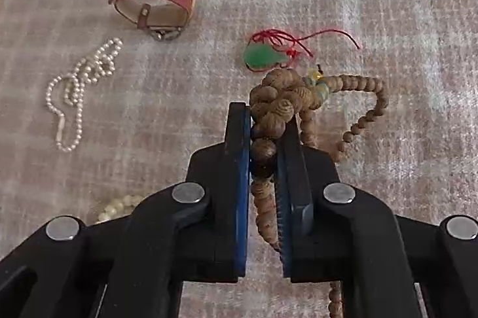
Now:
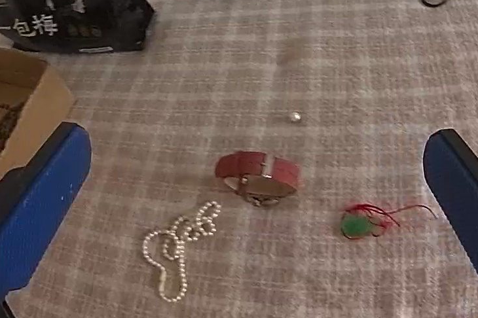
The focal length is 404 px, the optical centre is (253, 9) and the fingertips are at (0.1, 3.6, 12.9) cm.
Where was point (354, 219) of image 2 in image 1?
[258, 48]
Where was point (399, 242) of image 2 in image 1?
[311, 75]
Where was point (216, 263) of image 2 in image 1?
[112, 105]
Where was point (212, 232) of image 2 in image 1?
[111, 71]
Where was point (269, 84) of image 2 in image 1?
out of view
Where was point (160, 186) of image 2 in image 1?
[70, 32]
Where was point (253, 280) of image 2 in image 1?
[146, 122]
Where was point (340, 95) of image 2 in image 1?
out of view
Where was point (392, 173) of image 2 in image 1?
out of view
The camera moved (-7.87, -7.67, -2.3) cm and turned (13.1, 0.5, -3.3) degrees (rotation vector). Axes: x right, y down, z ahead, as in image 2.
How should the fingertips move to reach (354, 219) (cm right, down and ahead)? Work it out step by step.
In image 1: (258, 48)
Lens distortion: too large to triangulate
Depth ≈ 27.2 cm
Right of the camera ≈ 7.7 cm
Down from the camera ≈ 16.1 cm
Offset = (right, down, depth) − fingertips = (7.7, 16.1, 27.2) − (0.1, 3.6, 12.9) = (7.6, 12.5, 14.3) cm
Between the fingers? no
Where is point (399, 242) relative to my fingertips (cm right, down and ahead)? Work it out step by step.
In image 1: (311, 75)
Lens distortion: too large to triangulate
Depth ≈ 25.1 cm
Right of the camera ≈ 10.9 cm
Down from the camera ≈ 17.4 cm
Offset = (right, down, depth) − fingertips = (10.9, 17.4, 25.1) − (0.1, 3.6, 12.9) = (10.8, 13.8, 12.2) cm
Between the fingers? no
